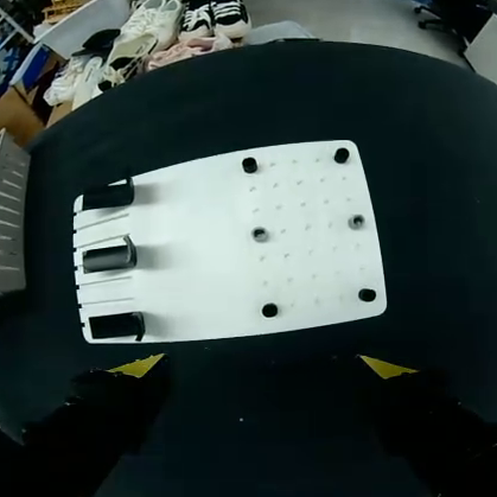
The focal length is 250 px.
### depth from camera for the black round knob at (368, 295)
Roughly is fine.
Approximately 0.19 metres.

